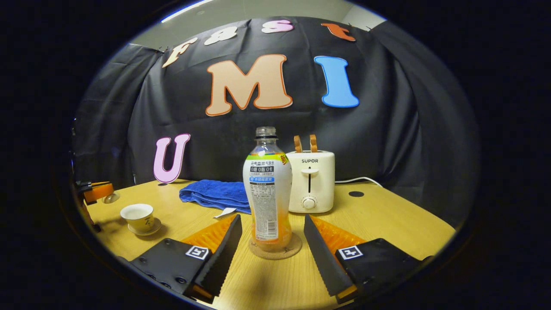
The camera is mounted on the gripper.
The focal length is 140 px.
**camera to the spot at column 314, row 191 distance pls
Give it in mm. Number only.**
308

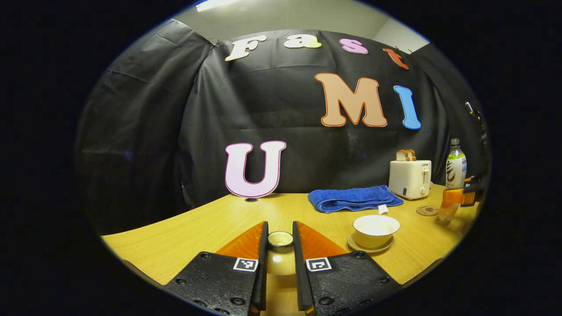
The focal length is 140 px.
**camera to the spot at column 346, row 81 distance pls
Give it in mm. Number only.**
559

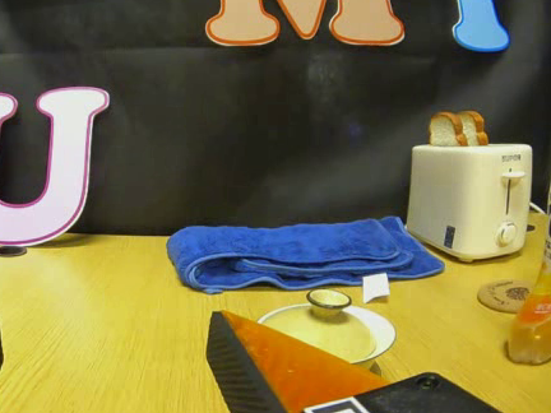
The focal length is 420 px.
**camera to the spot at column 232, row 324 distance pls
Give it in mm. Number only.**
149

